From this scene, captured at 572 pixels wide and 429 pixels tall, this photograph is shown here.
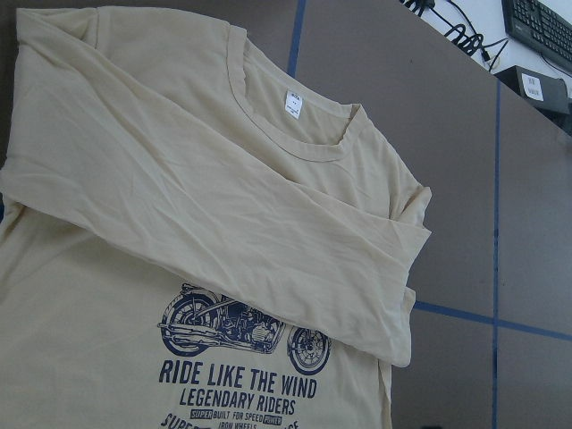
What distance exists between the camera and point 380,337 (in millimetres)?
427

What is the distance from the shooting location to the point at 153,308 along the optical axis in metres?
0.320

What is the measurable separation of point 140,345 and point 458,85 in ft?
1.866

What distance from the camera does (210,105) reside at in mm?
377

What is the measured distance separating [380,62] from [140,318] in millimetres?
415

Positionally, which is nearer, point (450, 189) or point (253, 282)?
point (253, 282)

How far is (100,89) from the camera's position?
324mm

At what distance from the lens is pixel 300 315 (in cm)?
38.7

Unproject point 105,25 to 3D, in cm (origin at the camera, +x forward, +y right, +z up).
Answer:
(33.3, -14.5, 15.4)

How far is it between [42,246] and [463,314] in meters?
0.495

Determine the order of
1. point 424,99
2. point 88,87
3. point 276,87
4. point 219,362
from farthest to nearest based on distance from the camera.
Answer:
point 424,99, point 276,87, point 219,362, point 88,87

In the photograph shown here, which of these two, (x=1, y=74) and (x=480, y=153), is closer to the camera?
(x=1, y=74)

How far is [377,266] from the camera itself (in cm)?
44.4

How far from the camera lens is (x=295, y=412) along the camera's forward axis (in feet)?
1.247

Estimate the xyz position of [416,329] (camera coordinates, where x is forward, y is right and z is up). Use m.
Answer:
(0.495, 0.154, -0.134)

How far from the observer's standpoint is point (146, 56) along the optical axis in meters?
0.349

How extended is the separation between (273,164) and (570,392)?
669mm

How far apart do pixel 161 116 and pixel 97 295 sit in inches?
5.95

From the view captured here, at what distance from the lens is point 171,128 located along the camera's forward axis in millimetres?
349

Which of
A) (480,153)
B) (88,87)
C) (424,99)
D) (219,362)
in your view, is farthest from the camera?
(480,153)

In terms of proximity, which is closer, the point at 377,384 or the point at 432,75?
the point at 377,384

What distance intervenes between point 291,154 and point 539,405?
22.06 inches

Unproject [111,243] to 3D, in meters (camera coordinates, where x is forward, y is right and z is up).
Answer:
(0.304, -0.128, -0.019)
